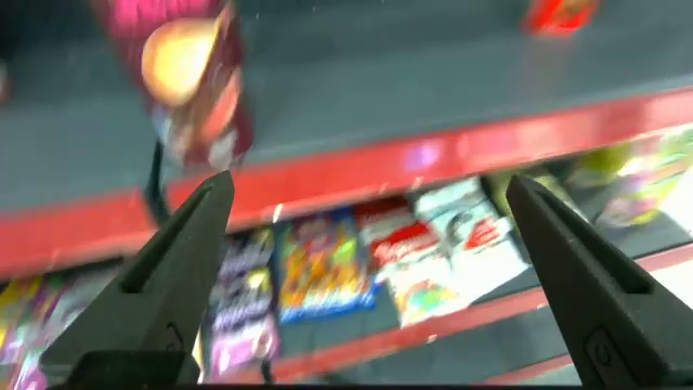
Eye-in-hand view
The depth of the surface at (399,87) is 12.8 inches.
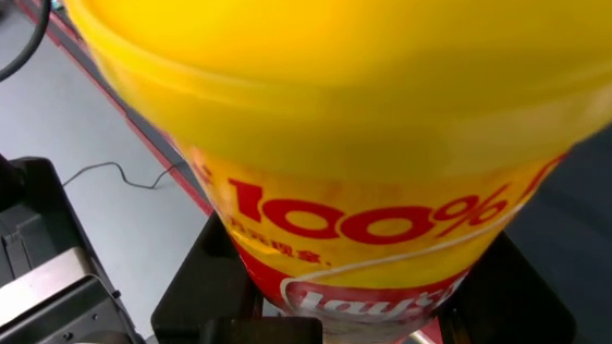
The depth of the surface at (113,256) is 52.7 inches.
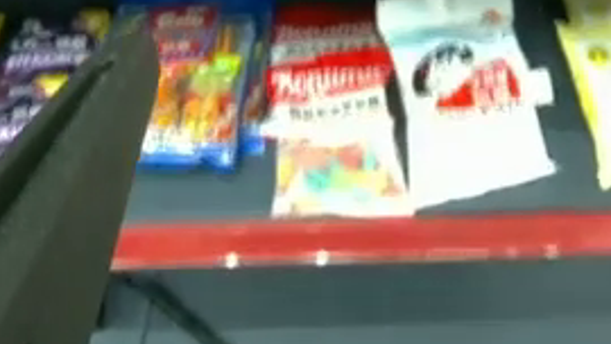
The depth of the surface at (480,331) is 39.1 inches.
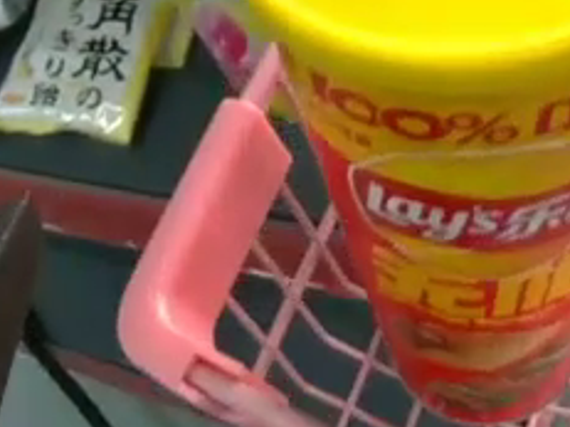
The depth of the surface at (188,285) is 8.0 inches.
